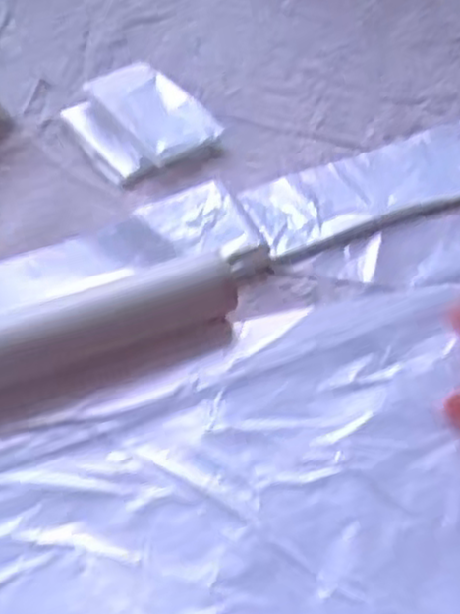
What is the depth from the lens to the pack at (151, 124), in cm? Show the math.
Opposite edges: (90, 162), (185, 90)
Physical span parallel to the image plane ≈ 8.6 cm
Span in the image = sqrt((185 - 90)^2 + (162 - 90)^2) = 119 px
Focal length ≈ 730 px
Depth = focal length * physical span / span in the image = 730 * 8.6 / 119 = 52.8 cm
